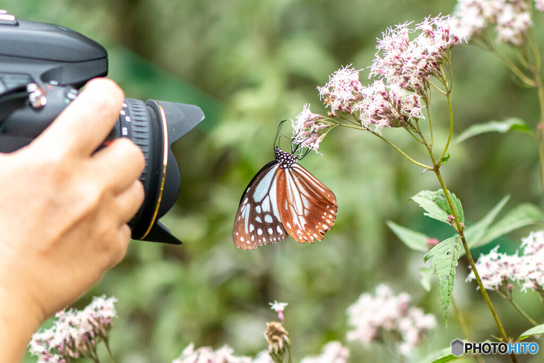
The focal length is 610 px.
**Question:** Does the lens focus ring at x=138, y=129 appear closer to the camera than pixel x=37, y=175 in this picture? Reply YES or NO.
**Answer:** NO

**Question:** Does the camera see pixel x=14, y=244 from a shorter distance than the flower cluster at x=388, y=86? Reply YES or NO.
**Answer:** YES

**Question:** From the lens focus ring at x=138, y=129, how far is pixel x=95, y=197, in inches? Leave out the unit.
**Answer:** 2.5

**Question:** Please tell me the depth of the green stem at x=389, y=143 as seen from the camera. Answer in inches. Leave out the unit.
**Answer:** 13.0

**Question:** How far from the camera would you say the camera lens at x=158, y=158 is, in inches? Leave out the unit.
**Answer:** 13.4

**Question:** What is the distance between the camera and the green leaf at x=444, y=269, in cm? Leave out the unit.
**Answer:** 30.1

